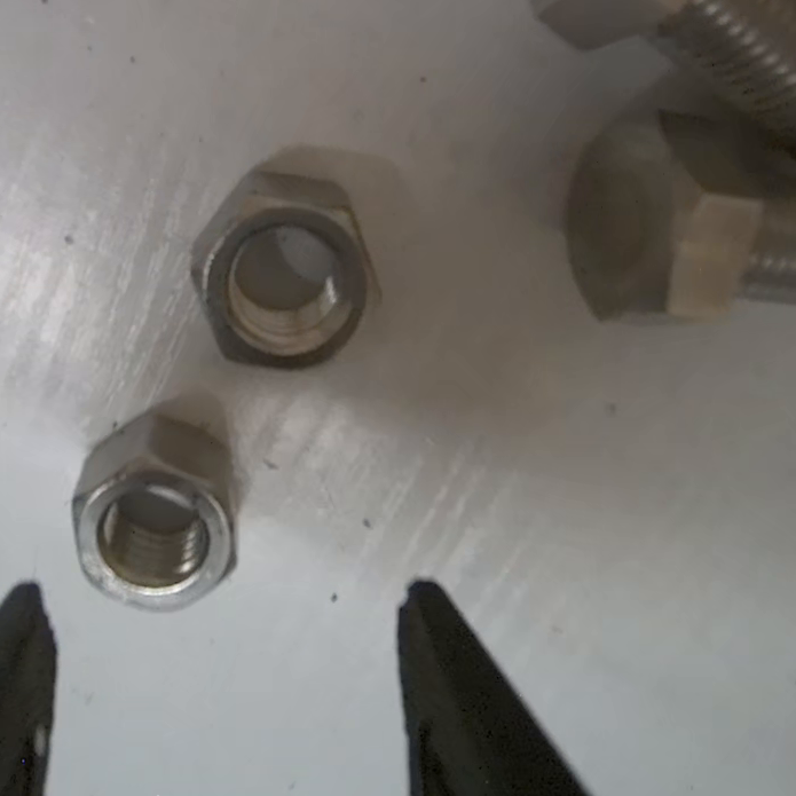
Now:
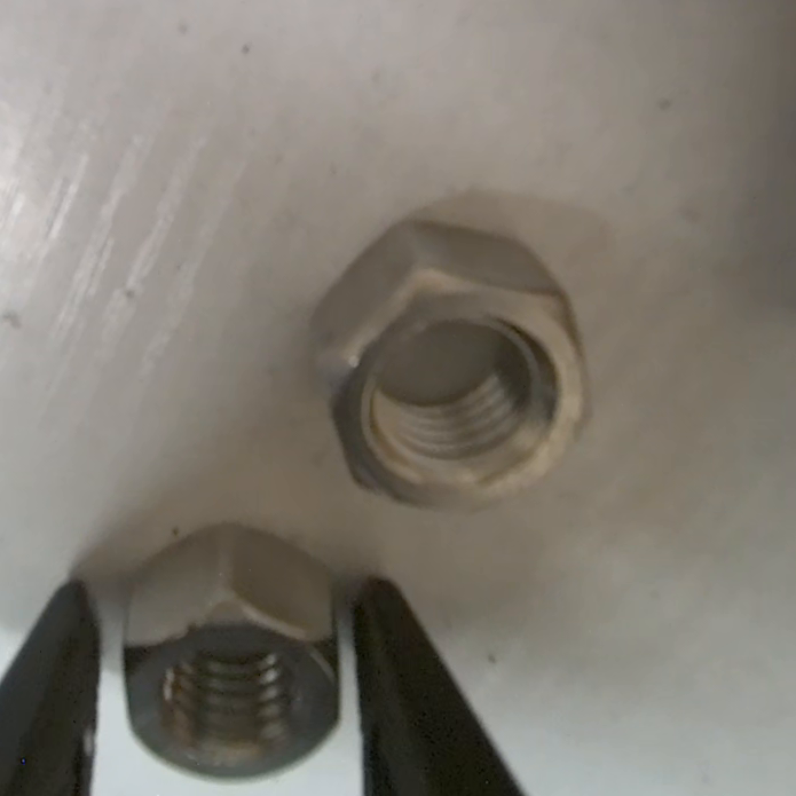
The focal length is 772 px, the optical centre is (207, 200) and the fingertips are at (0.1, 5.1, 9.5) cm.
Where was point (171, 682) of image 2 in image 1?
[107, 523]
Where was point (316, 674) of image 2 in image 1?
[216, 521]
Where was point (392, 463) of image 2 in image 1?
[250, 340]
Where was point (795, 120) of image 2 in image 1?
[516, 85]
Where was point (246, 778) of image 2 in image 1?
[171, 607]
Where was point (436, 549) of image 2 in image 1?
[308, 422]
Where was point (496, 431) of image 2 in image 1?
[323, 316]
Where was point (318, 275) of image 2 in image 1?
[198, 217]
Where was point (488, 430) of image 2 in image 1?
[318, 317]
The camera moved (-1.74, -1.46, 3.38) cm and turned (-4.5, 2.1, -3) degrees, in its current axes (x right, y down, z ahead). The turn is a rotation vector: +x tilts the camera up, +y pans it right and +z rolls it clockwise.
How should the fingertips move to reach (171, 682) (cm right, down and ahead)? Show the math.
In image 1: (107, 523)
Lens distortion: small
Corrected for the turn = (107, 523) rotated by (4.5, -2.1, 3) degrees = (67, 449)
Parallax in y = 449 − 682 = -233 px
Pixels from centre = 449 − 200 = 249 px
Depth = (focal length × move down − pixels from centre × move ahead) / parallax = (772 × (-1.46) − 249 × 3.38) / (-233) = (-1127.12 − 841.62) / (-233) = -1968.74 / (-233) = 8.4 cm
Right of the camera ≈ -0.4 cm
Down from the camera ≈ 4.9 cm
Offset = (right, down, depth) − fingertips = (-0.4, 4.9, 8.4) − (0.1, 5.1, 9.5) = (-0.5, -0.2, -1.1) cm
Would closing now pinch that exact spot? yes
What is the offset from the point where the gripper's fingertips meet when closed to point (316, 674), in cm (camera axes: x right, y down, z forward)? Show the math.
In image 1: (216, 521)
Lens distortion: small
Corrected for the turn = (216, 521) rotated by (4.5, -2.1, 3) degrees = (173, 451)
Parallax in y = 451 − 674 = -223 px
Pixels from centre = 451 − 200 = 251 px
Depth = (focal length × move down − pixels from centre × move ahead) / parallax = (772 × (-1.46) − 251 × 3.38) / (-223) = (-1127.12 − 848.38) / (-223) = -1975.5 / (-223) = 8.9 cm
Right of the camera ≈ 1.2 cm
Down from the camera ≈ 5.1 cm
Offset = (right, down, depth) − fingertips = (1.2, 5.1, 8.9) − (0.1, 5.1, 9.5) = (1.1, 0.0, -0.6) cm
Would closing now pinch that exact spot? yes
